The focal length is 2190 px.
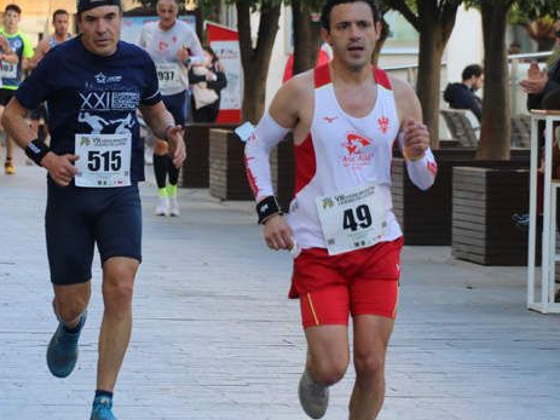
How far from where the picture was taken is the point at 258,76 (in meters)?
26.6

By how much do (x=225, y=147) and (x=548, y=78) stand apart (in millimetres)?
10040

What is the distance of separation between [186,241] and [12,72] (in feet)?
29.2

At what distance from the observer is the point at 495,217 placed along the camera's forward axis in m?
16.0

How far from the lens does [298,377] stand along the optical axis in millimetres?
10196

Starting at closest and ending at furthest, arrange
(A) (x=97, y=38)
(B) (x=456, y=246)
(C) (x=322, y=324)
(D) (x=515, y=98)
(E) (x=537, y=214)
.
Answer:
(C) (x=322, y=324) → (A) (x=97, y=38) → (E) (x=537, y=214) → (B) (x=456, y=246) → (D) (x=515, y=98)

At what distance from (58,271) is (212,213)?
41.5 feet

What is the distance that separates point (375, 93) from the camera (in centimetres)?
762

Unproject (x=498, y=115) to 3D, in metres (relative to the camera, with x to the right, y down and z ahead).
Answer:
(1.80, -0.78, 18.16)

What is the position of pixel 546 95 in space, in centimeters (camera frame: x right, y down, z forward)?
(164, -71, 1358)

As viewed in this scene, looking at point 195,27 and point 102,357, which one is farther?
point 195,27

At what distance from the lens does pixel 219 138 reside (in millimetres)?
23764

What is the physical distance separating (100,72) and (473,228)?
25.5ft

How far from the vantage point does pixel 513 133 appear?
2859cm

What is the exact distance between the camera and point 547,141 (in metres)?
12.9

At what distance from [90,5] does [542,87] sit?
5419 mm

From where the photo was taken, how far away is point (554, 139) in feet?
43.2

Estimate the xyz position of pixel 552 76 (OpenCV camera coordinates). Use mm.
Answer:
(1699, -831, 13773)

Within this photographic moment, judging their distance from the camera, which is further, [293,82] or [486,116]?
[486,116]

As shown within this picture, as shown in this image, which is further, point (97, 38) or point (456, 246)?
point (456, 246)

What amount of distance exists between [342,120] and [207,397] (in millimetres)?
2385

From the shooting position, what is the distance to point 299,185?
7662 millimetres

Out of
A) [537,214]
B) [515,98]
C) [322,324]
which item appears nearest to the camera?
[322,324]
